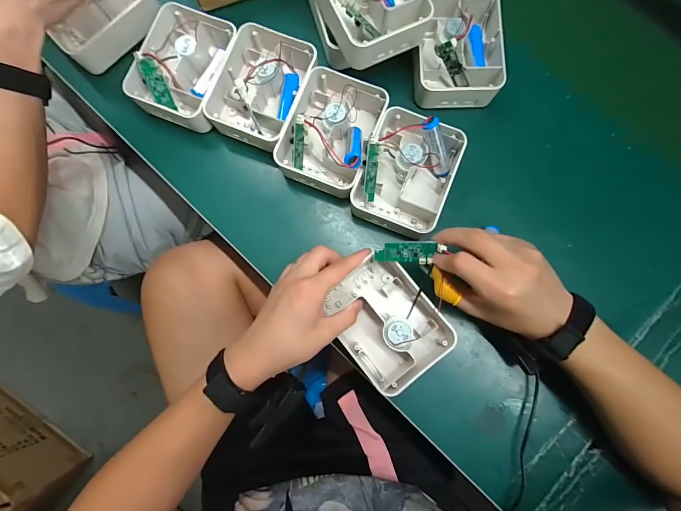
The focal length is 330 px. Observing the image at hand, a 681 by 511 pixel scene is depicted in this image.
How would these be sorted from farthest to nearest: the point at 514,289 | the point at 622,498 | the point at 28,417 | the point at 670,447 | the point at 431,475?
1. the point at 28,417
2. the point at 431,475
3. the point at 622,498
4. the point at 670,447
5. the point at 514,289

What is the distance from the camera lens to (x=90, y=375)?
1.040m

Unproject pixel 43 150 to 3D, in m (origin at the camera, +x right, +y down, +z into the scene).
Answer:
(-0.316, -0.112, 0.357)

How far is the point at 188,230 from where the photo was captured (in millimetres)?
654

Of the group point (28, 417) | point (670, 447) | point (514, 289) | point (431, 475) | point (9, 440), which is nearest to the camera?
point (514, 289)

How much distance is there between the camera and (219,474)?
1.430 ft

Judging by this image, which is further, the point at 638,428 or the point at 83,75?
the point at 83,75

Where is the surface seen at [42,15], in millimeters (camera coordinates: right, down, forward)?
(-284, -229, 320)

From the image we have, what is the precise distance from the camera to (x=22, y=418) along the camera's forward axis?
954 mm

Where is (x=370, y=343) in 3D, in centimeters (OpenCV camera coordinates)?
(3.4, 9.9, 37.6)

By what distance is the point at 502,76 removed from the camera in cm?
38.2

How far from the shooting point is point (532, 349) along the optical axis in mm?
322

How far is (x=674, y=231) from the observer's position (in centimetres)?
43.7

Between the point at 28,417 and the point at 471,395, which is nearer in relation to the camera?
the point at 471,395

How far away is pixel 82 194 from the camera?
1.772ft

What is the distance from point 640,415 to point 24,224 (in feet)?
2.047

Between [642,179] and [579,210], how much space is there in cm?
12.8

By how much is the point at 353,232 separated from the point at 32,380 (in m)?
1.175

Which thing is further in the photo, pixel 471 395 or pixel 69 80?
pixel 69 80

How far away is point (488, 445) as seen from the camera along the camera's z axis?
37.0cm

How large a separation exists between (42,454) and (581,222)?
1.382m

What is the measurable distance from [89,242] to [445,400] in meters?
0.586

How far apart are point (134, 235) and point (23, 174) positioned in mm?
255
